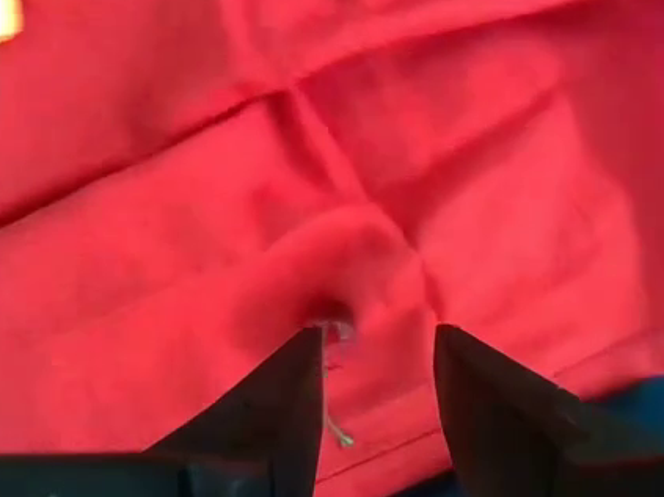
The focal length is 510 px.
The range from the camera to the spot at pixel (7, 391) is 16 centimetres.
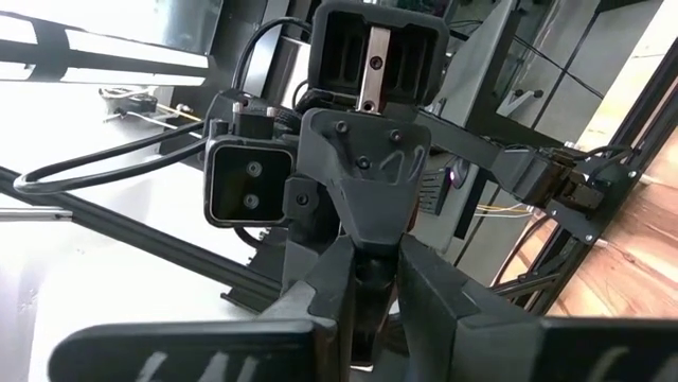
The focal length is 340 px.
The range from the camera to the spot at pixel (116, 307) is 273 centimetres.
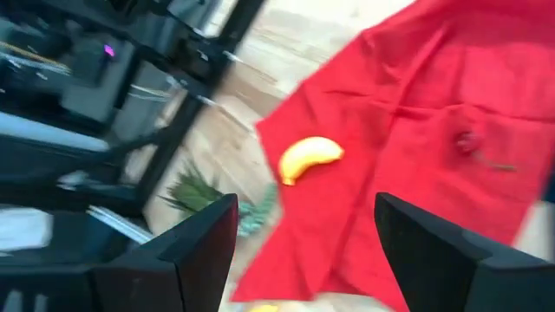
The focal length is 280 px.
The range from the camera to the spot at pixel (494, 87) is 28 centimetres.
